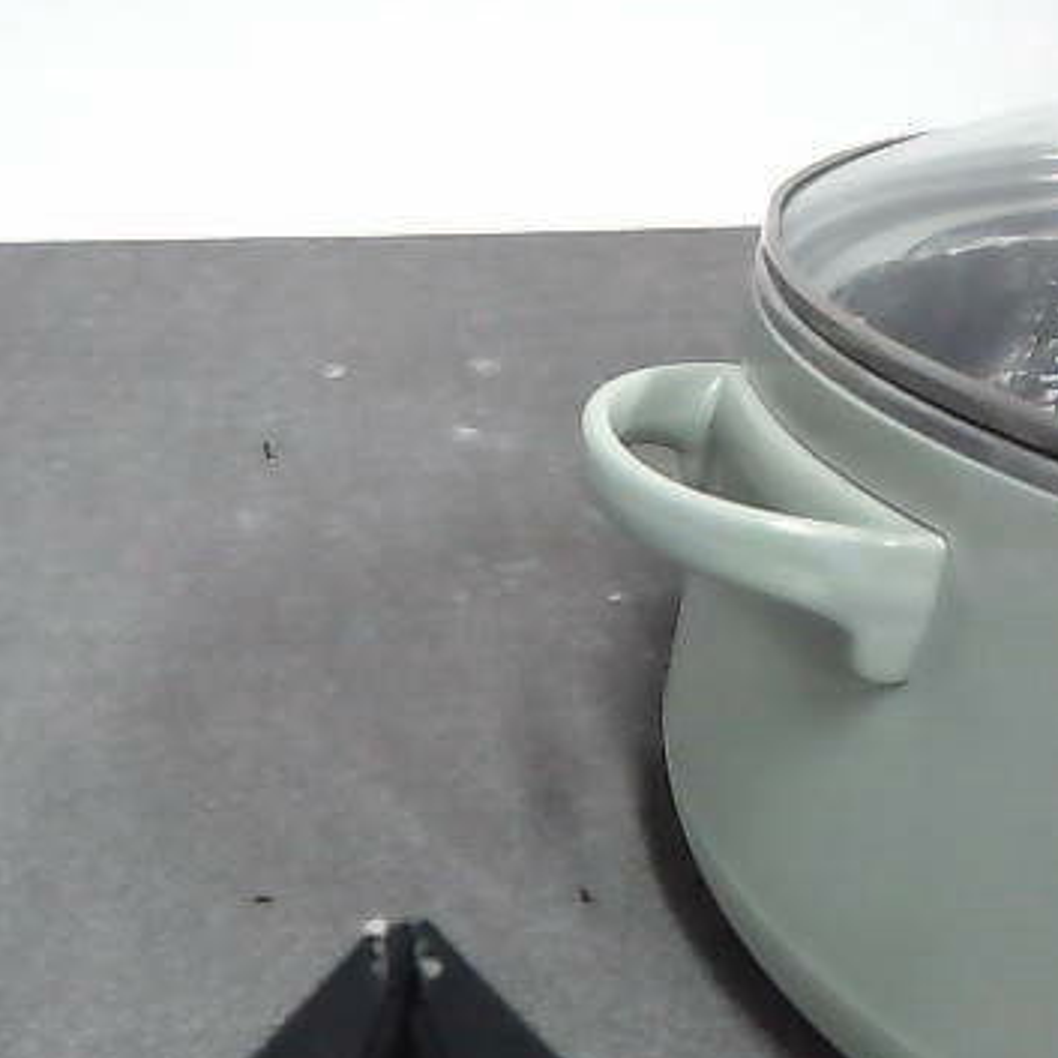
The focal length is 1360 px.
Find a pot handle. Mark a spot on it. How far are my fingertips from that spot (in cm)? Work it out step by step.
Where the fingertips would meet: at (402, 969), depth ≈ 13.3 cm
Pot handle: at (843, 558), depth ≈ 19.6 cm
Forward = object depth - fingertip depth = 19.6 - 13.3 = 6.3 cm
Right of the fingertips ≈ 6.3 cm
Down from the fingertips ≈ -4.6 cm
Distance = √(forward² + right² + down²) = √(6.3² + 6.3² + (-4.6)²) = 10.0 cm
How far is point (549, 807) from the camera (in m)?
0.331
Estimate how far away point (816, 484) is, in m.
0.209
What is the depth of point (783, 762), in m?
0.242
